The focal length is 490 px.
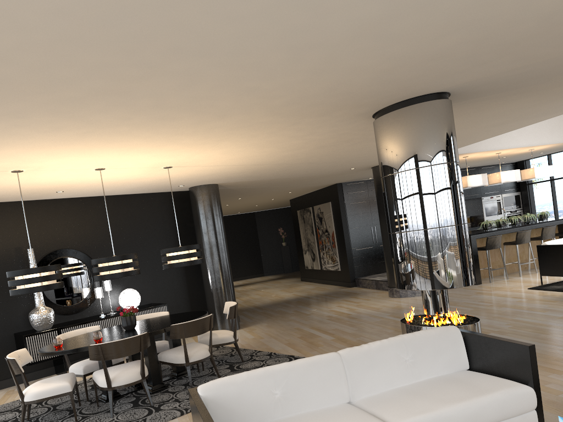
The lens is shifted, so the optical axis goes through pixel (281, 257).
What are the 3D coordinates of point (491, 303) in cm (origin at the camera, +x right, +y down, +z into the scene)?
(348, 76, 803)

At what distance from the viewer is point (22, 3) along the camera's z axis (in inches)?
78.3

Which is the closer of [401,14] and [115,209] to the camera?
[401,14]

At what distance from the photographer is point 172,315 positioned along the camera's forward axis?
6.57 m

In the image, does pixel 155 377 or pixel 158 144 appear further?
pixel 155 377

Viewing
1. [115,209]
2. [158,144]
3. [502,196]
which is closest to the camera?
[158,144]

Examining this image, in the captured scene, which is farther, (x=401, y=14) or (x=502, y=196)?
(x=502, y=196)

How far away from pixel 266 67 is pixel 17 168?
3339 mm

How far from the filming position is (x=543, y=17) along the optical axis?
119 inches

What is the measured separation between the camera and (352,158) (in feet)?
27.0

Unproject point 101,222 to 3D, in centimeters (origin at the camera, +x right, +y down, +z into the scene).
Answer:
(-303, -59, 820)

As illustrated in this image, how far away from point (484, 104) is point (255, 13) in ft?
12.7

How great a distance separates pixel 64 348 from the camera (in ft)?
17.2

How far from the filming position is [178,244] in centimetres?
911

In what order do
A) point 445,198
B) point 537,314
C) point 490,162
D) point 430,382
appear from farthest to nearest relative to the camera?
point 490,162
point 537,314
point 445,198
point 430,382

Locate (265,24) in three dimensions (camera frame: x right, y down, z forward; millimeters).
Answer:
(-84, -1214, 2527)

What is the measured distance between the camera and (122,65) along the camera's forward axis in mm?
2790

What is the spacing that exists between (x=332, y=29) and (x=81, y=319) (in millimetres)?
6537

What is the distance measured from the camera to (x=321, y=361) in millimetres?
3212

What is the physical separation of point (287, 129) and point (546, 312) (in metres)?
4.60

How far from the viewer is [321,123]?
5.11m

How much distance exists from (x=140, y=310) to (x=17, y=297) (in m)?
1.81

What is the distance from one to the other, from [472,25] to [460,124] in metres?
3.70
